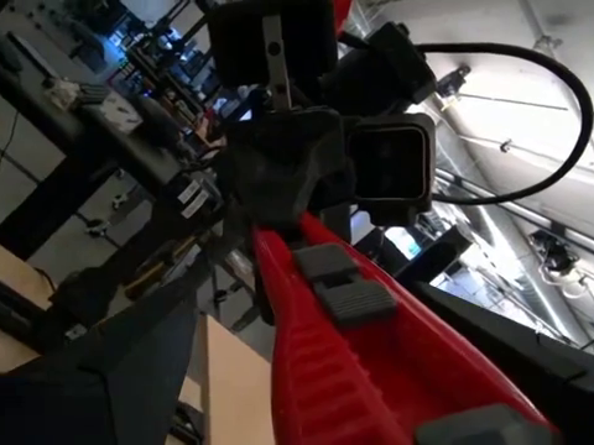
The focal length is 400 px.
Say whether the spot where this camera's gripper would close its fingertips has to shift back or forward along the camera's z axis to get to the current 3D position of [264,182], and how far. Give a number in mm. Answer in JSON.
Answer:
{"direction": "forward", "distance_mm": 83}

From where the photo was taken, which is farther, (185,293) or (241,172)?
(241,172)

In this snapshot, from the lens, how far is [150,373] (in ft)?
0.237

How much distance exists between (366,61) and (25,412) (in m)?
0.289

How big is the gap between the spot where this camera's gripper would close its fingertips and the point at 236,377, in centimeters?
116.2

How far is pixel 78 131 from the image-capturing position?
0.976m

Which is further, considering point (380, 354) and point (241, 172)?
point (241, 172)

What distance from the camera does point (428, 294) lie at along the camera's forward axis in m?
0.101

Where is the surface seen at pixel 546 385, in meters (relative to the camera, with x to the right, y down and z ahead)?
(0.037, 0.024, 0.063)

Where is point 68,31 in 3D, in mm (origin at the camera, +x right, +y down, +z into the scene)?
(-2121, -1777, 3562)

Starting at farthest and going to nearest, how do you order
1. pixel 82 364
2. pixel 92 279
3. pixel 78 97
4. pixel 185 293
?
1. pixel 78 97
2. pixel 92 279
3. pixel 185 293
4. pixel 82 364

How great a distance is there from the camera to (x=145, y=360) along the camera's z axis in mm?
70

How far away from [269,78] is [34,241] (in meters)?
1.068

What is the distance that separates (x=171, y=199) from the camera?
545 millimetres

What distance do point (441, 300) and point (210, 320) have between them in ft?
4.238

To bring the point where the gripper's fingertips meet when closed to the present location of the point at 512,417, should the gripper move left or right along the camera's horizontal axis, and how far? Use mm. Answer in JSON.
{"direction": "right", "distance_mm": 33}

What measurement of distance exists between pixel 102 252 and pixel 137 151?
197.5 centimetres

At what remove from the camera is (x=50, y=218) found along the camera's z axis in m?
1.010

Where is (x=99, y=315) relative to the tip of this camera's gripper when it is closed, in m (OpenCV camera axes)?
(-0.336, 0.139, 0.546)

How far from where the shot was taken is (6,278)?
0.696 m

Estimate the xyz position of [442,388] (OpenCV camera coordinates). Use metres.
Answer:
(0.028, 0.033, 0.081)

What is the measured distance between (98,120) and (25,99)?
0.563 feet

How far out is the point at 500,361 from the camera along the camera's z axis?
0.239ft

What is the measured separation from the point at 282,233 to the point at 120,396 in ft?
0.357

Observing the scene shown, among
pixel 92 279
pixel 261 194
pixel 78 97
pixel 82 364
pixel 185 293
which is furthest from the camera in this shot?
pixel 78 97

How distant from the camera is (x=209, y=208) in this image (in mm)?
564
